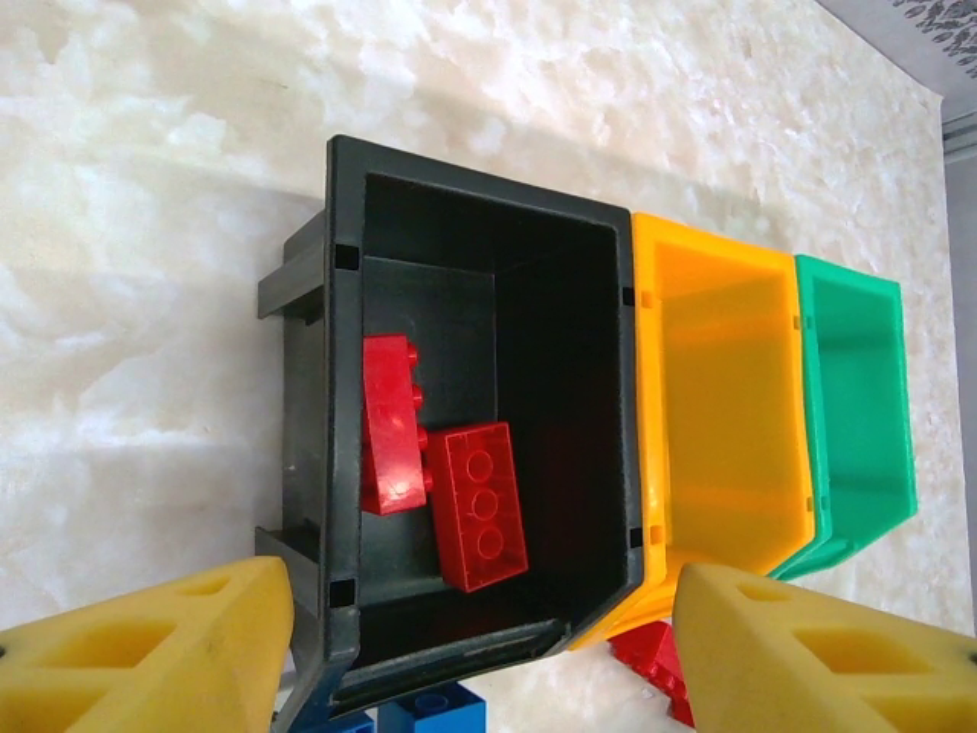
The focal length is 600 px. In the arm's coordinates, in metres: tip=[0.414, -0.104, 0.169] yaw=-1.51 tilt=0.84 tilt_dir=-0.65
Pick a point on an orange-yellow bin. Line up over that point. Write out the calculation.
Orange-yellow bin: pixel (727, 500)
Spot straight below the gripper: (307, 536)
Error right in the picture ≈ 0.237 m
Error up in the picture ≈ 0.000 m
Picture right, in the arm's axes = (cos(yaw), sin(yaw)) = (cos(-1.51), sin(-1.51)) = (0.061, -0.998)
Picture up, in the arm's axes = (-sin(yaw), cos(yaw)) = (0.998, 0.061)
Move = error right * picture right + error up * picture up = 0.237 * (0.061, -0.998) + 0.000 * (0.998, 0.061) = (0.014, -0.237) m
New position = tip + move = (0.414, -0.104) + (0.014, -0.237) = (0.428, -0.341) m
Length of the move = sqrt(0.014^2 + (-0.237)^2) = 0.237 m
Lined up before the move (within 0.02 m)? 0.237 >= 0.02, so no
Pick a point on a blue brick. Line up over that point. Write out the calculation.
Blue brick: pixel (446, 709)
Spot straight below the gripper: (307, 536)
Error right in the picture ≈ 0.073 m
Error up in the picture ≈ -0.073 m
Picture right, in the arm's axes = (cos(yaw), sin(yaw)) = (cos(-1.51), sin(-1.51)) = (0.061, -0.998)
Picture up, in the arm's axes = (-sin(yaw), cos(yaw)) = (0.998, 0.061)
Move = error right * picture right + error up * picture up = 0.073 * (0.061, -0.998) + (-0.073) * (0.998, 0.061) = (-0.068, -0.077) m
New position = tip + move = (0.414, -0.104) + (-0.068, -0.077) = (0.346, -0.181) m
Length of the move = sqrt((-0.068)^2 + (-0.077)^2) = 0.103 m
Lined up before the move (within 0.02 m)? 0.103 >= 0.02, so no
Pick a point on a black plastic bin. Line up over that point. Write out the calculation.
Black plastic bin: pixel (504, 275)
Spot straight below the gripper: (307, 536)
Error right in the picture ≈ 0.109 m
Error up in the picture ≈ 0.105 m
Picture right, in the arm's axes = (cos(yaw), sin(yaw)) = (cos(-1.51), sin(-1.51)) = (0.061, -0.998)
Picture up, in the arm's axes = (-sin(yaw), cos(yaw)) = (0.998, 0.061)
Move = error right * picture right + error up * picture up = 0.109 * (0.061, -0.998) + 0.105 * (0.998, 0.061) = (0.111, -0.102) m
New position = tip + move = (0.414, -0.104) + (0.111, -0.102) = (0.525, -0.206) m
Length of the move = sqrt(0.111^2 + (-0.102)^2) = 0.151 m
Lined up before the move (within 0.02 m)? 0.151 >= 0.02, so no
